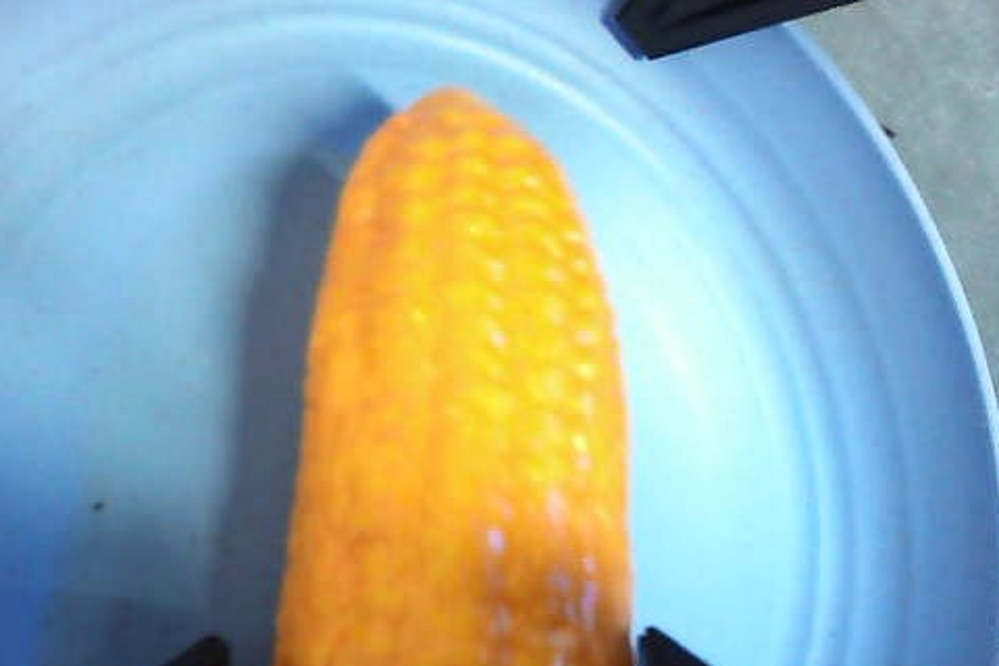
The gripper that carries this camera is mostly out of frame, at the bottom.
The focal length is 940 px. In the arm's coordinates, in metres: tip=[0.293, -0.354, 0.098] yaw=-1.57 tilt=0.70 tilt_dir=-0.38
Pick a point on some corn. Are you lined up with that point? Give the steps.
Corn: pixel (450, 517)
Where the gripper would land if it went straight down: (443, 659)
Offset right in the image ≈ -0.005 m
Offset up in the image ≈ 0.015 m
Image right, in the arm's axes = (cos(yaw), sin(yaw)) = (cos(-1.57), sin(-1.57)) = (0.001, -1.000)
Image up, in the arm's axes = (-sin(yaw), cos(yaw)) = (1.000, 0.001)
Move = offset right * image right + offset up * image up = -0.005 * (0.001, -1.000) + 0.015 * (1.000, 0.001) = (0.015, 0.005) m
Goal = tip + move = (0.293, -0.354) + (0.015, 0.005) = (0.308, -0.349) m
Distance to move = sqrt(0.015^2 + 0.005^2) = 0.016 m
Lined up (within 0.02 m)? 0.016 < 0.02, so yes
